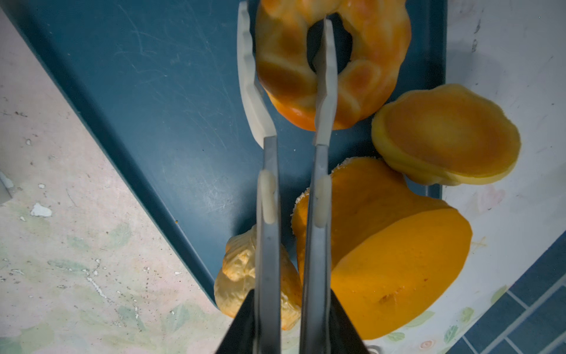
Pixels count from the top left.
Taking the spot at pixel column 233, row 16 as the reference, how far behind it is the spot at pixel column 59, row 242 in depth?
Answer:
Approx. 58 millimeters
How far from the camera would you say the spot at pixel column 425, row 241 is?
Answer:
Approx. 122 millimeters
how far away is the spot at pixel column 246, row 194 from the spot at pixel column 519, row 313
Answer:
Approx. 508 millimeters
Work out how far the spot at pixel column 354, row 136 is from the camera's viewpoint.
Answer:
Approx. 180 millimeters
